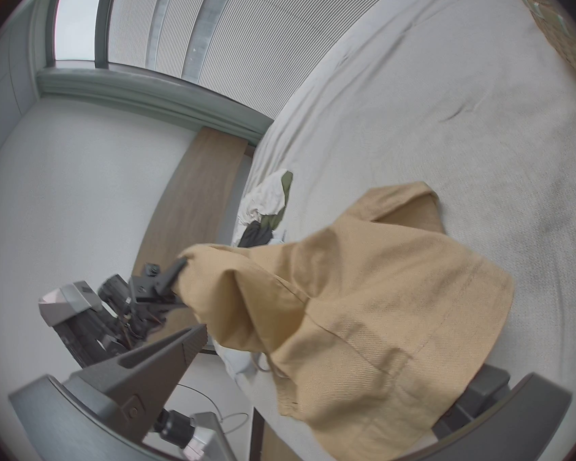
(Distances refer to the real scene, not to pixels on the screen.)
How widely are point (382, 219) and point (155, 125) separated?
165.4cm

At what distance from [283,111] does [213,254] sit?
1.101 meters

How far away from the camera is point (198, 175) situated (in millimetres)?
1053

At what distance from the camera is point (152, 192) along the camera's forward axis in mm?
921

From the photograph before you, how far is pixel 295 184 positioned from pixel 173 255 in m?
0.780

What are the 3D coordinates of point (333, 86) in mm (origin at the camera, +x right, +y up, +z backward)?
(134, 432, -433)

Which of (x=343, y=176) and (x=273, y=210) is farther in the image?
(x=273, y=210)

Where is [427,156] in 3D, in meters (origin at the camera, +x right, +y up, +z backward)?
(0.156, 0.085, -0.158)

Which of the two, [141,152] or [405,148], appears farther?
[141,152]

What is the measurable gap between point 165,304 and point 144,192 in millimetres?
1045

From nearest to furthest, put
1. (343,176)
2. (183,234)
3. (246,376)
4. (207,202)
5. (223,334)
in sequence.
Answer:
(223,334)
(343,176)
(246,376)
(183,234)
(207,202)

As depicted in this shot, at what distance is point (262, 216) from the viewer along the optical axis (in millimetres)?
551

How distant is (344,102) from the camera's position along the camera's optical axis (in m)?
0.349

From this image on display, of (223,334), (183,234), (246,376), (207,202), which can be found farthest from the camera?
(207,202)

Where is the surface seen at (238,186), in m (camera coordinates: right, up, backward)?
(-0.352, 0.316, -1.232)

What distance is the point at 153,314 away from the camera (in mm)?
211

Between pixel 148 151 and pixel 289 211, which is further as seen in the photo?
pixel 148 151

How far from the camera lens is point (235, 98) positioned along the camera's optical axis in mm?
1092

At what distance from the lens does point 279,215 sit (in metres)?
0.486

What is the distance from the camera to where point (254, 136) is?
4.200ft

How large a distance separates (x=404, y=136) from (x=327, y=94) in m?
0.385

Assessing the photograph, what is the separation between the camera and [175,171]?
992mm

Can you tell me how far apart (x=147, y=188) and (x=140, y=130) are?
0.546m
